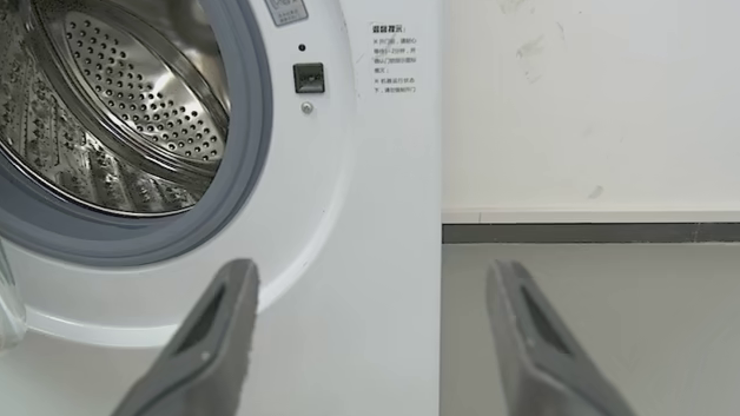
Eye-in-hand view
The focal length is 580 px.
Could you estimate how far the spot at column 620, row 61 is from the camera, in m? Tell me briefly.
It's roughly 0.974 m from the lens.
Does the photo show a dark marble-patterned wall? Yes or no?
no
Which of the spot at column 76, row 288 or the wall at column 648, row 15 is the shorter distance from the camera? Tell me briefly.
The closer one is the spot at column 76, row 288.
